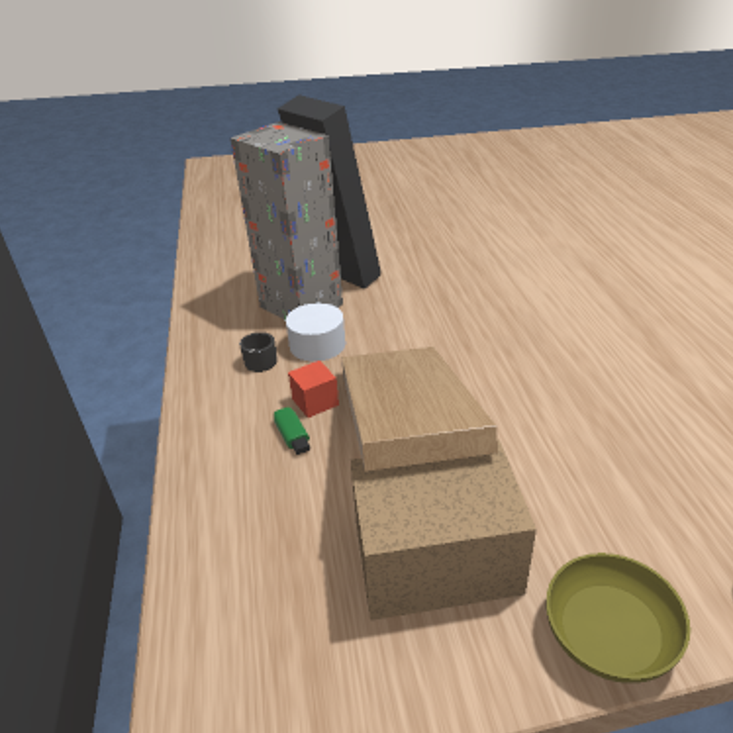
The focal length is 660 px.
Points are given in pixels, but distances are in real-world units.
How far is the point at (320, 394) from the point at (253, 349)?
4.4 inches
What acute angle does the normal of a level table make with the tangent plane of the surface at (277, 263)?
0 deg
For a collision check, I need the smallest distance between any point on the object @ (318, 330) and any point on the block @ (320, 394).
1.6 inches
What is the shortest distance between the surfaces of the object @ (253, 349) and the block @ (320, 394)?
2.0 inches
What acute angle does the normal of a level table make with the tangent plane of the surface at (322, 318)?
90 deg
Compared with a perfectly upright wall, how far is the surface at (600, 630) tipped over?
90 deg
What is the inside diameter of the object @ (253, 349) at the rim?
1.1 inches
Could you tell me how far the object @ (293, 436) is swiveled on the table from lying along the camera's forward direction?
22 deg
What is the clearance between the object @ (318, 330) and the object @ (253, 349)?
0.6 inches
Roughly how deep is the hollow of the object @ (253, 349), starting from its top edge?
0.9 inches
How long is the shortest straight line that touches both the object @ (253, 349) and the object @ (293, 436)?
2.8 inches
